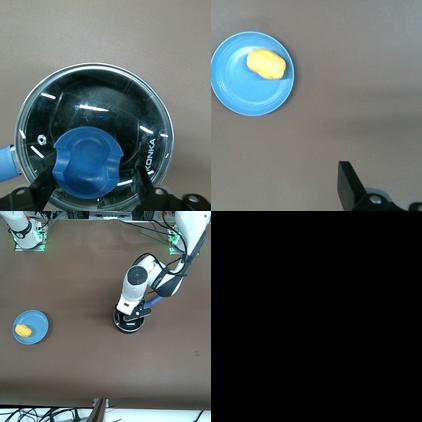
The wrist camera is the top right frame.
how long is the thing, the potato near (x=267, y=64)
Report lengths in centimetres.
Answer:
9.0 centimetres
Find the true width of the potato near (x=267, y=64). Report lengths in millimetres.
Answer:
59 millimetres
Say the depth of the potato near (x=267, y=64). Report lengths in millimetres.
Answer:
502 millimetres
